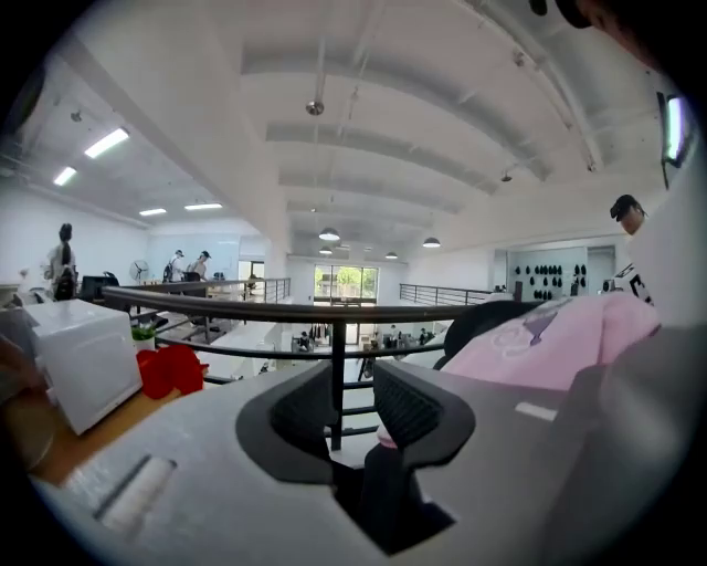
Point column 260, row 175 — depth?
284.8 cm
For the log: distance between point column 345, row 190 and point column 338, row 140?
165.0 cm
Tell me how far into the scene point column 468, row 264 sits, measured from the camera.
492.0 cm
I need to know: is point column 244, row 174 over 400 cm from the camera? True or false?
false
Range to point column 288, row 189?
450.2 cm
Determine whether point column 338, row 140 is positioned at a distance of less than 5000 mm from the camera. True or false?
true
